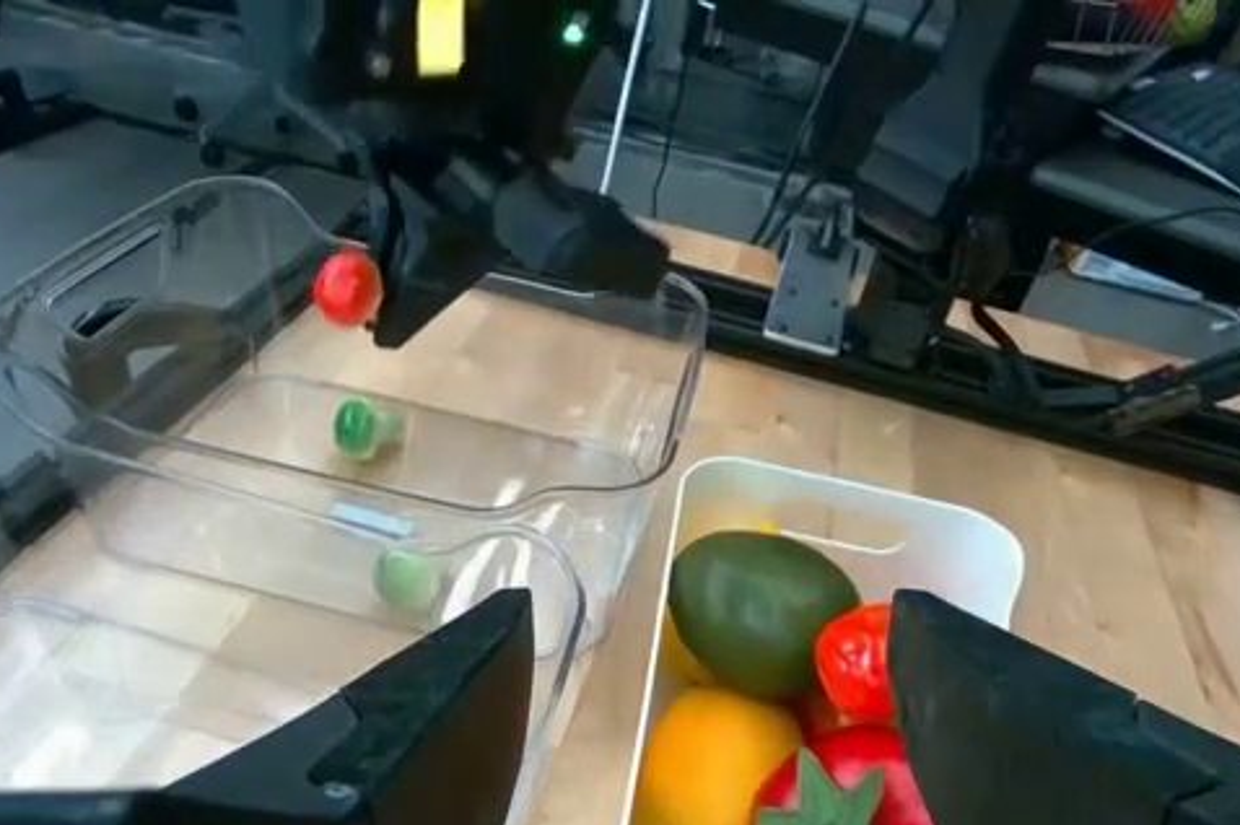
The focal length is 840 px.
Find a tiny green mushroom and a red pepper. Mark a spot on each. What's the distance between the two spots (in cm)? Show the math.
Tiny green mushroom: pixel (367, 426), depth ≈ 41.1 cm
Red pepper: pixel (852, 647), depth ≈ 23.4 cm
Offset across the image ≈ 20.6 cm
Depth offset = 41.1 − 23.4 = 17.7 cm
Straight-line distance = √(offset across the image² + depth offset²) = √(20.6² + 17.7²) = 27.2 cm
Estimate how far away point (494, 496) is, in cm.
41.8
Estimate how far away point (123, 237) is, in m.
0.36
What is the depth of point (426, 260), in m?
0.31
